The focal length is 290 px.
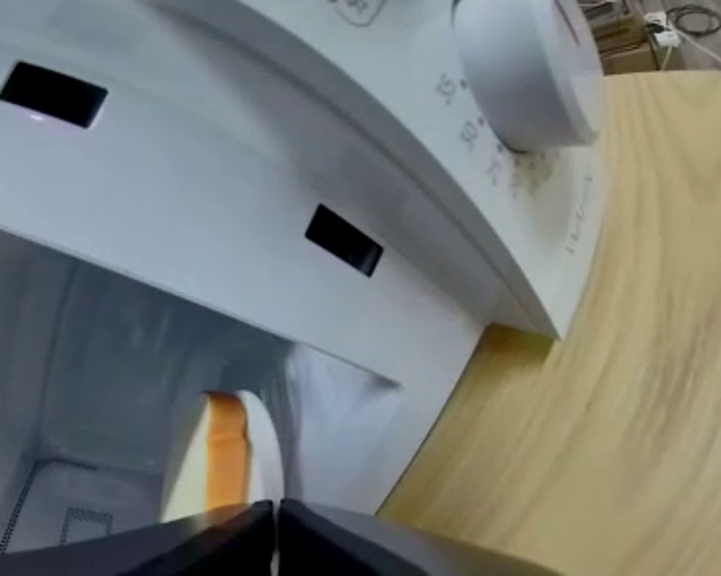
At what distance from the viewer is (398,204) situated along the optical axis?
0.077 meters

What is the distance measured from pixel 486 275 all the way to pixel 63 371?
1.200 ft

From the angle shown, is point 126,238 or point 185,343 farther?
point 185,343

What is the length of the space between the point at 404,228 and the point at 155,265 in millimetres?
65

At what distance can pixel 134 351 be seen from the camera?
0.839 ft

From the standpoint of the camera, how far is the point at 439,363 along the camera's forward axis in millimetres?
118

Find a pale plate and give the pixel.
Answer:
[192,469]

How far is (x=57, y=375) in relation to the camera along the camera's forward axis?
0.195 metres

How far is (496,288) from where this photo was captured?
101 mm

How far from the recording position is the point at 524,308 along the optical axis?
105 mm

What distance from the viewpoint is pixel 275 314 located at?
0.245 ft

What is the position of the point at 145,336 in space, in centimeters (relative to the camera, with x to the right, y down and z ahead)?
(-23.0, 4.4, 26.3)

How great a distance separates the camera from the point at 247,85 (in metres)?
0.049

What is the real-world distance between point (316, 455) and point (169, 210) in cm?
12.6

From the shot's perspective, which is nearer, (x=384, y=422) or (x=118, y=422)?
(x=384, y=422)

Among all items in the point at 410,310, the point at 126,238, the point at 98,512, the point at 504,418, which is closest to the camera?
the point at 126,238

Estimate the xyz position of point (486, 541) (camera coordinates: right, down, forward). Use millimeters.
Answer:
(64, 105, 102)

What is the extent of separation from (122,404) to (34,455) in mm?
126
